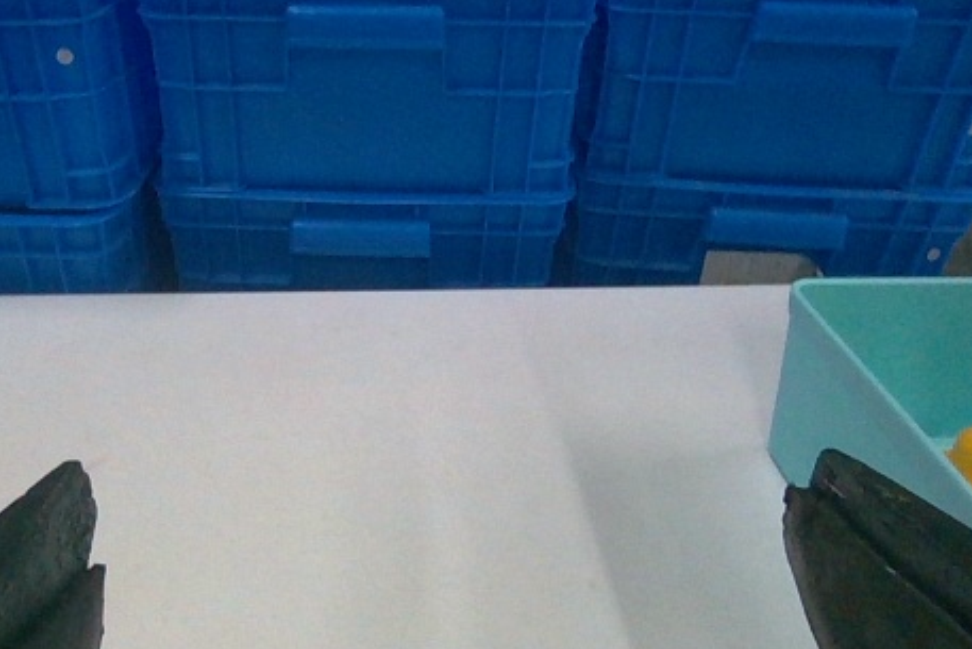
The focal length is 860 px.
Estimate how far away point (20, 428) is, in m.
0.488
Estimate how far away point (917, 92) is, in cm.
62.0
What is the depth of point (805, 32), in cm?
58.7
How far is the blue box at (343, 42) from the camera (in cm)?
58.0
